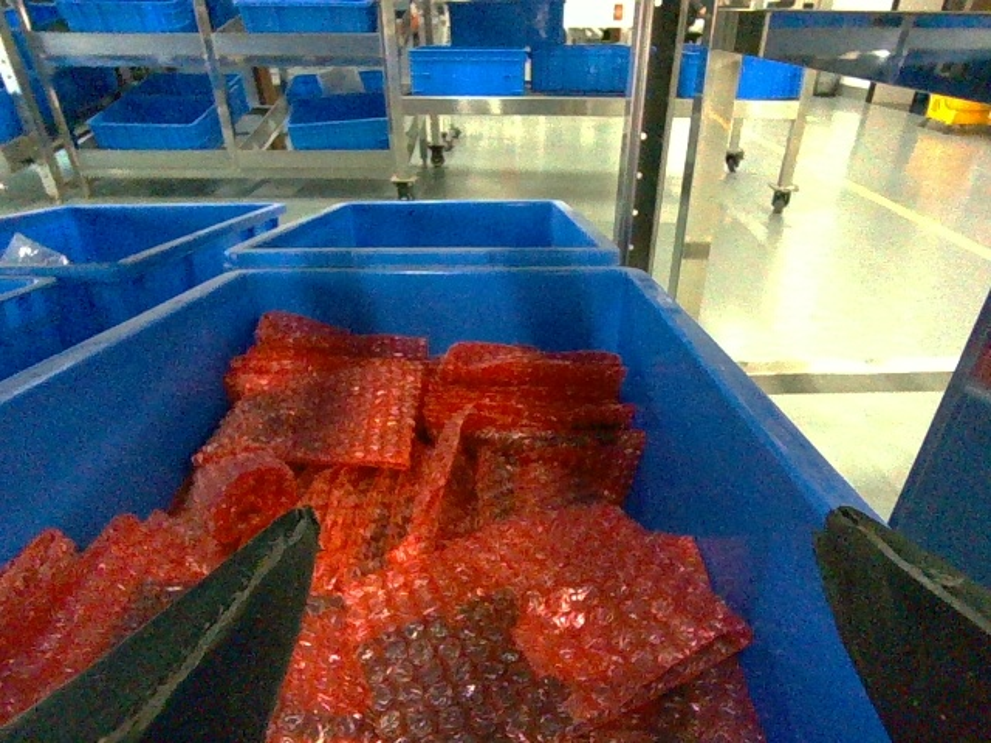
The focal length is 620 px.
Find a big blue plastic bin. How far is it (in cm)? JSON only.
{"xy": [373, 232], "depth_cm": 97.0}
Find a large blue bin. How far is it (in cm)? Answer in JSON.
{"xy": [28, 301], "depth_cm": 47.7}
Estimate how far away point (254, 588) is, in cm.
7.8
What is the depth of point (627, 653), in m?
0.226
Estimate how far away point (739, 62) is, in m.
0.714
